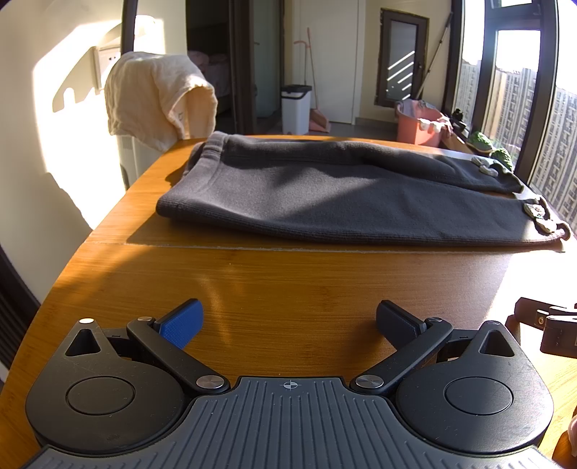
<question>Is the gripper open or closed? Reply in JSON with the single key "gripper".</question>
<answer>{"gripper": "open"}</answer>
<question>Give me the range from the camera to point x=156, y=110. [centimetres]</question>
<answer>34.7</answer>
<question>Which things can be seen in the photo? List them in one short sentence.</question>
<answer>There is a wooden table, a dark grey garment, a cream towel, a pinkish bin, a white bin, a door and windows.</answer>
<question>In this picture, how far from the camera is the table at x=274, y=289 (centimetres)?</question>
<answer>17.5</answer>
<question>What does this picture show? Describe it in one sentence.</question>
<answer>A robot gripper with blue-tipped fingers is held over a sunlit wooden table on which a dark grey garment is spread out, in a room with large windows.</answer>
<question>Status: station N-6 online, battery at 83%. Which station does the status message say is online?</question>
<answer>The station is N-6.</answer>
